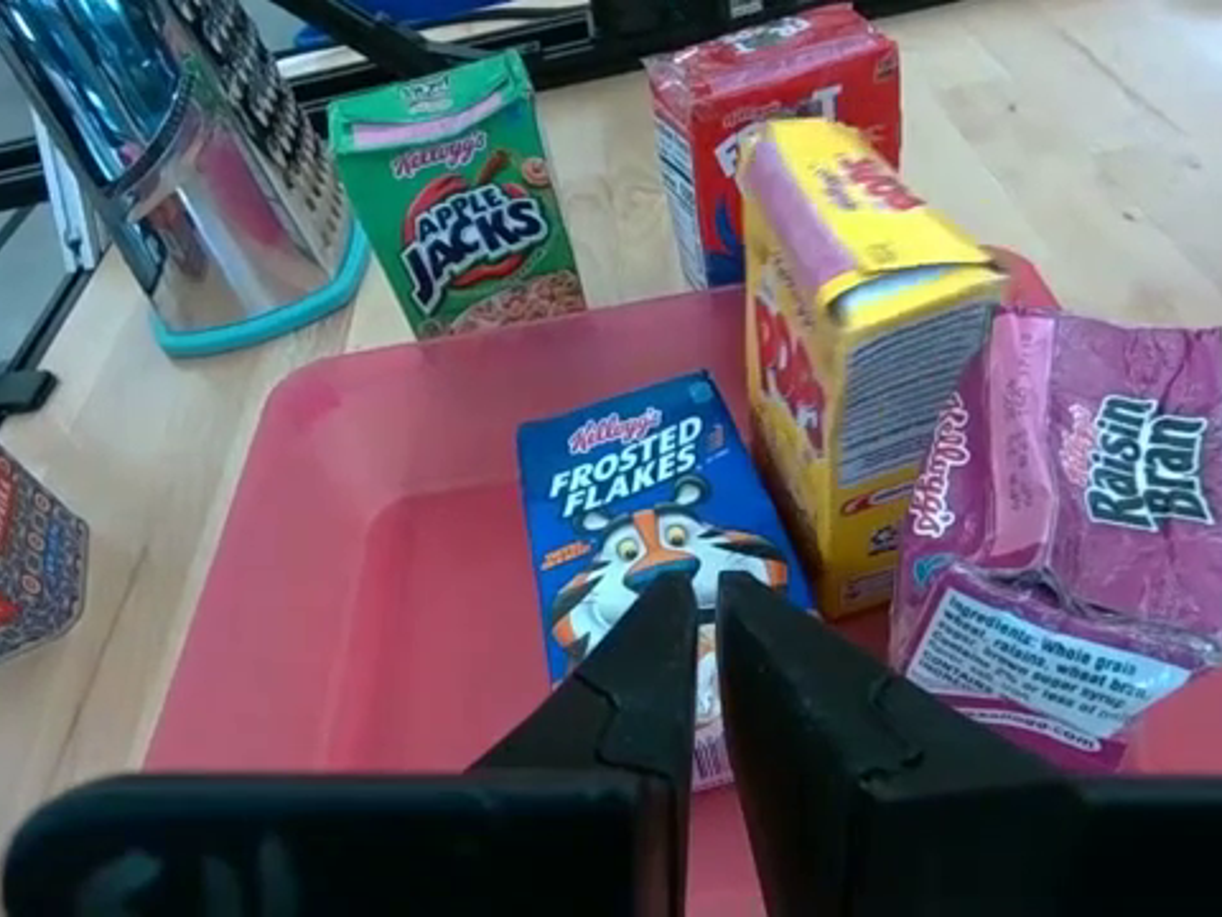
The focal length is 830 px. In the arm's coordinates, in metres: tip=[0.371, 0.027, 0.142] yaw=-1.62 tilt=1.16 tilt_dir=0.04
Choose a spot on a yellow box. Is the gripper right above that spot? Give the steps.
Yellow box: at (856, 304)
Spot straight below the gripper: below the image
Error right in the image ≈ 0.037 m
Error up in the image ≈ 0.080 m
Image right, in the arm's axes = (cos(yaw), sin(yaw)) = (cos(-1.62), sin(-1.62)) = (-0.049, -0.999)
Image up, in the arm's axes = (-sin(yaw), cos(yaw)) = (0.999, -0.049)
Move = error right × image right + error up × image up = 0.037 × (-0.049, -0.999) + 0.080 × (0.999, -0.049) = (0.078, -0.041) m
Goal = tip + move = (0.371, 0.027) + (0.078, -0.041) = (0.449, -0.014) m
Distance to move = √(0.078² + (-0.041)²) = 0.088 m
Lined up (within 0.02 m)? 0.088 ≥ 0.02, so no
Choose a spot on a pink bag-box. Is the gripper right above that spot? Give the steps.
Pink bag-box: at (1085, 510)
Spot straight below the gripper: below the image
Error right in the image ≈ 0.062 m
Error up in the image ≈ 0.024 m
Image right, in the arm's axes = (cos(yaw), sin(yaw)) = (cos(-1.62), sin(-1.62)) = (-0.049, -0.999)
Image up, in the arm's axes = (-sin(yaw), cos(yaw)) = (0.999, -0.049)
Move = error right × image right + error up × image up = 0.062 × (-0.049, -0.999) + 0.024 × (0.999, -0.049) = (0.021, -0.063) m
Goal = tip + move = (0.371, 0.027) + (0.021, -0.063) = (0.392, -0.036) m
Distance to move = √(0.021² + (-0.063)²) = 0.066 m
Lined up (within 0.02 m)? 0.066 ≥ 0.02, so no
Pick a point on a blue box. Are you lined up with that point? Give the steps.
Blue box: at (640, 497)
Spot straight below the gripper: below the image
Error right in the image ≈ -0.022 m
Error up in the image ≈ 0.108 m
Image right, in the arm's axes = (cos(yaw), sin(yaw)) = (cos(-1.62), sin(-1.62)) = (-0.049, -0.999)
Image up, in the arm's axes = (-sin(yaw), cos(yaw)) = (0.999, -0.049)
Move = error right × image right + error up × image up = -0.022 × (-0.049, -0.999) + 0.108 × (0.999, -0.049) = (0.109, 0.017) m
Goal = tip + move = (0.371, 0.027) + (0.109, 0.017) = (0.480, 0.044) m
Distance to move = √(0.109² + 0.017²) = 0.110 m
Lined up (within 0.02 m)? 0.110 ≥ 0.02, so no
